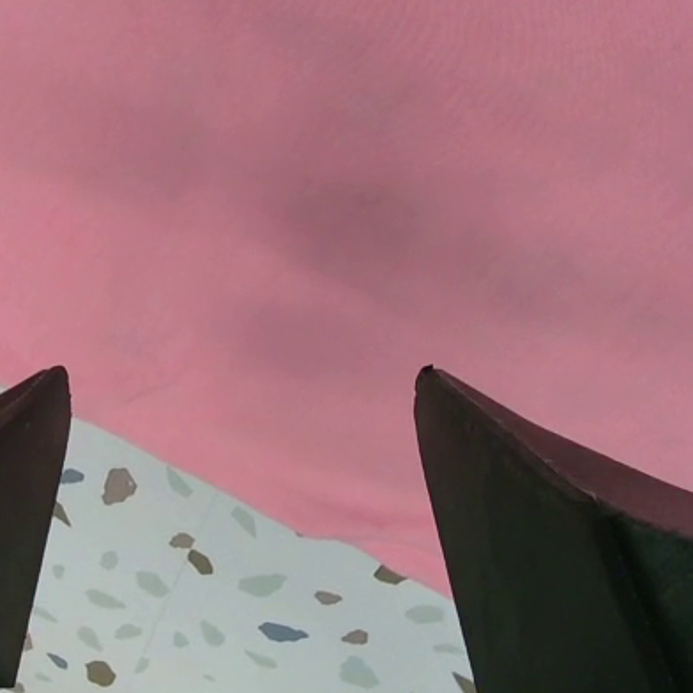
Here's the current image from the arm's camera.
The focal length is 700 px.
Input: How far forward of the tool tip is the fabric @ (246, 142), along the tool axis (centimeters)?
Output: Approx. 7.4 cm.
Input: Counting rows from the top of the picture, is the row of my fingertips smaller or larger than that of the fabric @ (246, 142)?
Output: Larger.
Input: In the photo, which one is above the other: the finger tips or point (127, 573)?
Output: The finger tips.
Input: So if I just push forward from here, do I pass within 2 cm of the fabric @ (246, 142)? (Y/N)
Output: Y.
